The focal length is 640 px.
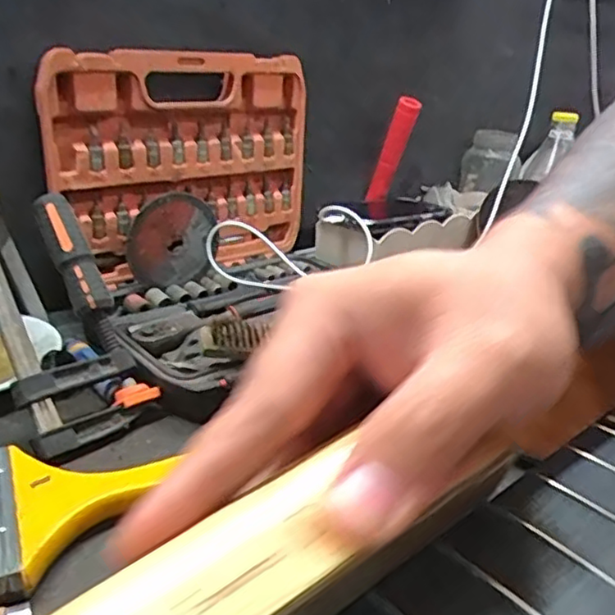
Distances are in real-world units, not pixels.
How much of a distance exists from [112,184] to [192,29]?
15.8 centimetres

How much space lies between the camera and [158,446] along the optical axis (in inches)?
15.71

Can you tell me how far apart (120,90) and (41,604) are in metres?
0.382

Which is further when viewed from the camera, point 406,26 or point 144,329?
point 406,26

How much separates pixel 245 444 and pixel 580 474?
0.373 feet

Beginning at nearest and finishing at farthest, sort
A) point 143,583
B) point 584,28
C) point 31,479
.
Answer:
point 143,583 < point 31,479 < point 584,28

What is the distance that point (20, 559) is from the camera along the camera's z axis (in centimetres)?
28.3

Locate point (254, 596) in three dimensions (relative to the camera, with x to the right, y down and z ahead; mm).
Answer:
(-11, 59, 129)

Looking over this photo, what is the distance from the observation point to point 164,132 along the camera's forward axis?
55.7 centimetres

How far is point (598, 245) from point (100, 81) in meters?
0.402

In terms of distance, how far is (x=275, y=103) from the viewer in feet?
2.006

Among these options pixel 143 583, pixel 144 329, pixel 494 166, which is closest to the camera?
pixel 143 583

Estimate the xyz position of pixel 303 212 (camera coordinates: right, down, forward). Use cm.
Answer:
(-0.4, -10.2, 68.9)

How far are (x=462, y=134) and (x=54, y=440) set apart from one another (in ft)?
2.152

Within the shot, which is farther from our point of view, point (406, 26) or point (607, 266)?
point (406, 26)

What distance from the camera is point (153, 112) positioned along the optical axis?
1.768ft

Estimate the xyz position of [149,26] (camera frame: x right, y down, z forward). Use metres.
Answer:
(-0.132, -0.236, 0.538)

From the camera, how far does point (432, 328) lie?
0.173 meters

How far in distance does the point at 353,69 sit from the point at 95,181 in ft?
0.999

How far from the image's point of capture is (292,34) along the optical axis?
2.001ft

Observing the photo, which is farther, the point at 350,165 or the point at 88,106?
the point at 350,165

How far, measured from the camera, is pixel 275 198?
645 mm

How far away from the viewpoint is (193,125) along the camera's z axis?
1.876 ft
